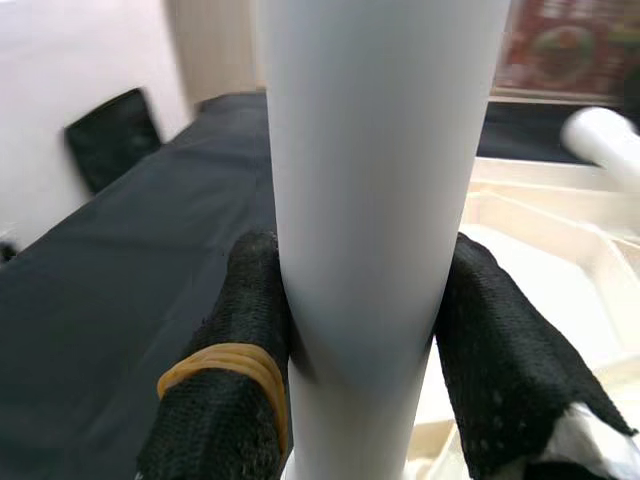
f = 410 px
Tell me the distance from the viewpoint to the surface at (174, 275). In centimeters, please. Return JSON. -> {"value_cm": 32.3}
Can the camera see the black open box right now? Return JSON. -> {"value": false}
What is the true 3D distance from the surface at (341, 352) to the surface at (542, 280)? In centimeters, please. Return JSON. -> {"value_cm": 26.5}
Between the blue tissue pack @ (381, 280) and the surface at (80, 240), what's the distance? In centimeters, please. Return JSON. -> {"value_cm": null}
